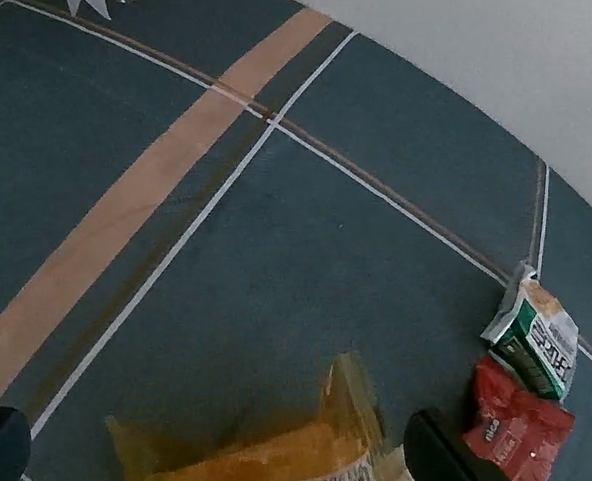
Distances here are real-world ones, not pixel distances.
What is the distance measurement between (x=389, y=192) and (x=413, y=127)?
0.223 ft

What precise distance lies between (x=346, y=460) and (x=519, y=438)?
99mm

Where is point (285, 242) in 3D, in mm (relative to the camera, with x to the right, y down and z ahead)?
(-5, 1, 212)

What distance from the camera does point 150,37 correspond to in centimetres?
25.7

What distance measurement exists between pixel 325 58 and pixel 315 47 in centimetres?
1.2

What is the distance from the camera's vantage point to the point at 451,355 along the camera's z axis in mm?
213

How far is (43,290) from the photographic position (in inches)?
6.38

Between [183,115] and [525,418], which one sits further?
[183,115]

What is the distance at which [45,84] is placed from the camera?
215mm

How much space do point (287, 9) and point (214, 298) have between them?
0.25 meters

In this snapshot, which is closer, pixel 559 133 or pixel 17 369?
pixel 17 369

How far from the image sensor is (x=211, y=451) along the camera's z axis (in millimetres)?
155

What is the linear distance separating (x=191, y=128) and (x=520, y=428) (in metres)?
0.22

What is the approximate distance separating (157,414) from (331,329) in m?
0.09

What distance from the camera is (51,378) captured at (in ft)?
0.48

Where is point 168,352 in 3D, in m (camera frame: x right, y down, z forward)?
(-0.050, 0.045, 0.169)

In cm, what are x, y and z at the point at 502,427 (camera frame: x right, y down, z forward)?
(9.5, 7.9, 17.0)

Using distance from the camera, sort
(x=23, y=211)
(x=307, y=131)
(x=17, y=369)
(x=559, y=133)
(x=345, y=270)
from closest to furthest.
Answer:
1. (x=17, y=369)
2. (x=23, y=211)
3. (x=345, y=270)
4. (x=307, y=131)
5. (x=559, y=133)

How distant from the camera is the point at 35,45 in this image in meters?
0.23

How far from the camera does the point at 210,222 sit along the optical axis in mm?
204

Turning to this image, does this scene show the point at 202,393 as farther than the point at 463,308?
No

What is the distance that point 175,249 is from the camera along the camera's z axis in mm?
191

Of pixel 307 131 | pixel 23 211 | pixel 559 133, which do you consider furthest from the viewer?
pixel 559 133
